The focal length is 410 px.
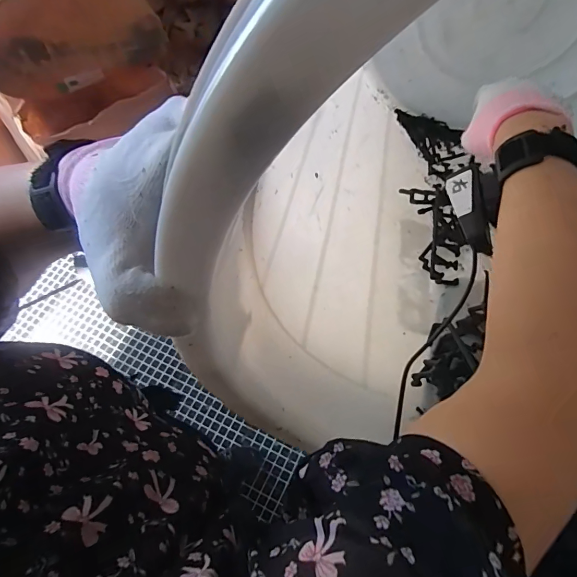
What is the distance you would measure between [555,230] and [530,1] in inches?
12.15

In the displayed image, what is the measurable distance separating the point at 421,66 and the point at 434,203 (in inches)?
7.41

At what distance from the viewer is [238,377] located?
0.799ft

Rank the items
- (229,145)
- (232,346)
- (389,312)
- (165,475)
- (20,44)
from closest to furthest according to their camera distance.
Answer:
(229,145)
(232,346)
(165,475)
(389,312)
(20,44)

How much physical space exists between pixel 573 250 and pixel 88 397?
34.3 cm

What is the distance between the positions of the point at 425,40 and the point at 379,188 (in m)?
0.186

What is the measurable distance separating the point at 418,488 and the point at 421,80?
51.7 centimetres

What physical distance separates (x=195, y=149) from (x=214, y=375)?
14.7 cm

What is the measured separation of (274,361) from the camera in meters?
0.284

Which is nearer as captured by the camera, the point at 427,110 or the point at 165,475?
the point at 165,475

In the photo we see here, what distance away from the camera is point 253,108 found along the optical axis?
0.313 feet

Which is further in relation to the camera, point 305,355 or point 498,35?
point 498,35

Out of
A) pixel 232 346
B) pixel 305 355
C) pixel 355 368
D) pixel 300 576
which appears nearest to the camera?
pixel 300 576

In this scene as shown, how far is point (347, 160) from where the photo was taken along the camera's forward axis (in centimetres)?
44.5

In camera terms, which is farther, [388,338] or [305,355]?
[388,338]

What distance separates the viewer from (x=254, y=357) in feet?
0.850

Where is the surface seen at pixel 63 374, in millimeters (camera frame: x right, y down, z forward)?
(-158, 61, 289)

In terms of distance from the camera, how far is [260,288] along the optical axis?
26.2 centimetres

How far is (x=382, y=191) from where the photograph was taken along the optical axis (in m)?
0.483

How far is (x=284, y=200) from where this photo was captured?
11.40 inches

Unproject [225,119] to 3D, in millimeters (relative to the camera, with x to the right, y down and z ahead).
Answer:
(-15, -40, 98)

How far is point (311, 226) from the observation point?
13.80 inches

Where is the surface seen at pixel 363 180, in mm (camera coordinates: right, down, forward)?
(85, -122, 463)
